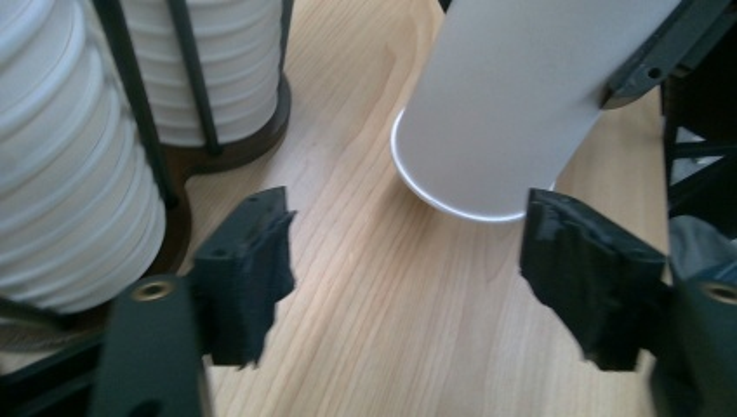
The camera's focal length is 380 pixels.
Please report the distance between the lens and pixel 447,249. 22.4 centimetres.
What's the distance from my viewpoint to pixel 212,61? 15.9 centimetres.
Is pixel 536,153 more distant from the camera than 6 centimetres? Yes.
